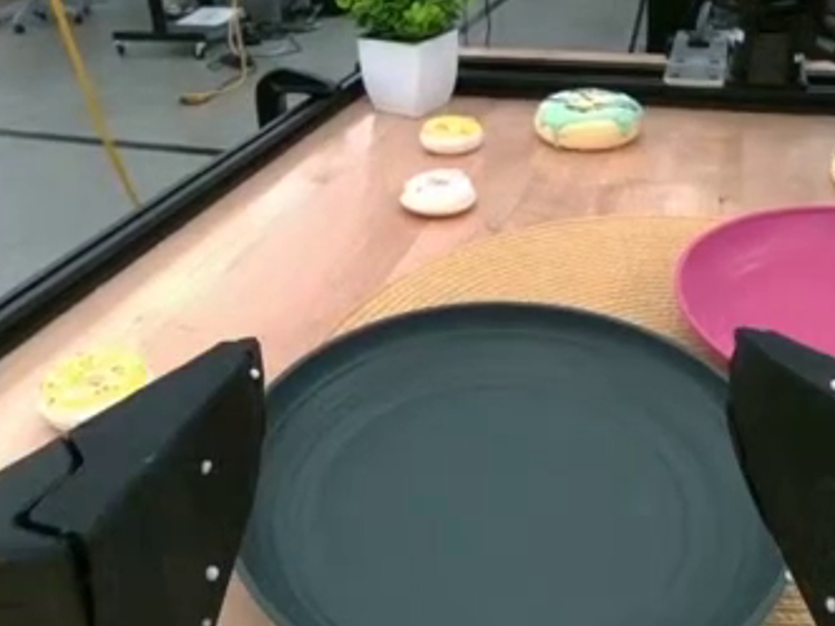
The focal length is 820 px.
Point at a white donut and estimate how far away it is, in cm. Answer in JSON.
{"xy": [438, 192], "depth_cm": 54.1}
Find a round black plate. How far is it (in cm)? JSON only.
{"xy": [504, 514], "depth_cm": 28.7}
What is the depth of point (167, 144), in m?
3.304
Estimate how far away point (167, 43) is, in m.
4.771
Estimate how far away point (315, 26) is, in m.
4.798
